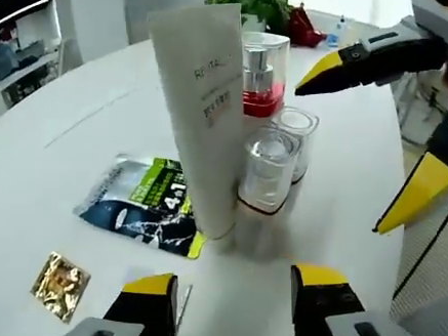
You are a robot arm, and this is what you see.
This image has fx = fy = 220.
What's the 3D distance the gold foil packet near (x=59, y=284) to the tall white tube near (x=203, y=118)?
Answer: 22.3 centimetres
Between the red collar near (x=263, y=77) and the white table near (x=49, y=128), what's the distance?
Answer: 48.8 centimetres
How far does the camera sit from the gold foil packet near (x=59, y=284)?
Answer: 15.2 centimetres
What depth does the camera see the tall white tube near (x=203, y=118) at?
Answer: 9.3 centimetres
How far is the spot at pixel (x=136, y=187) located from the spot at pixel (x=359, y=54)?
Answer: 26.4 centimetres
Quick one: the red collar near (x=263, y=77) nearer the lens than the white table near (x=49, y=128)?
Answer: Yes
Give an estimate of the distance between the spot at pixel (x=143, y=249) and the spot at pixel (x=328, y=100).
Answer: 44.2 centimetres
